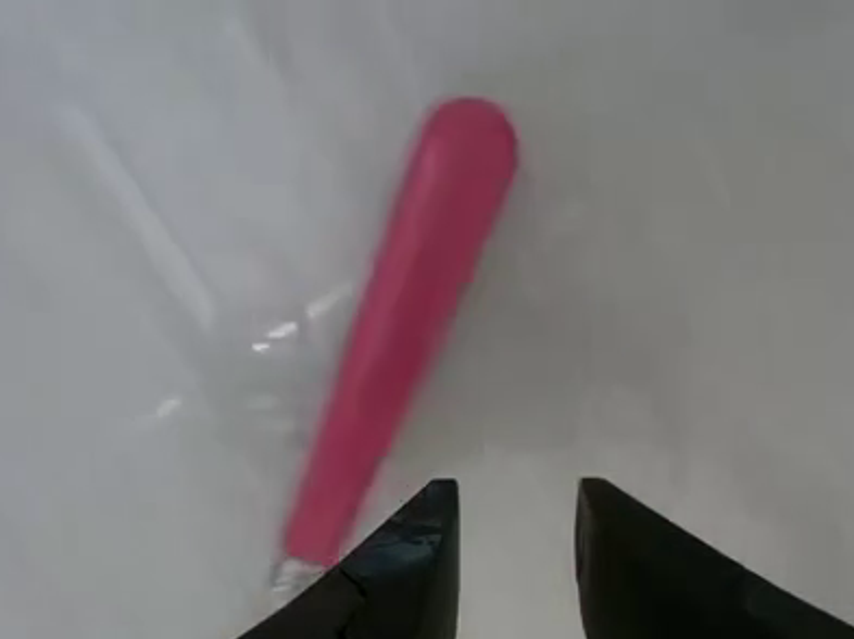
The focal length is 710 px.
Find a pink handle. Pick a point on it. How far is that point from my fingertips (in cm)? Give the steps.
Where the fingertips would meet: at (514, 521), depth ≈ 11.0 cm
Pink handle: at (450, 196), depth ≈ 13.4 cm
Forward = object depth − fingertip depth = 13.4 − 11.0 = 2.4 cm
Right of the fingertips ≈ -1.0 cm
Down from the fingertips ≈ -5.7 cm
Total distance = √(forward² + right² + down²) = √(2.4² + (-1.0)² + (-5.7)²) = 6.3 cm
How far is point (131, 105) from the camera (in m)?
0.134
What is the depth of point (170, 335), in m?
0.143
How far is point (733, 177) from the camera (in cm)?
14.1
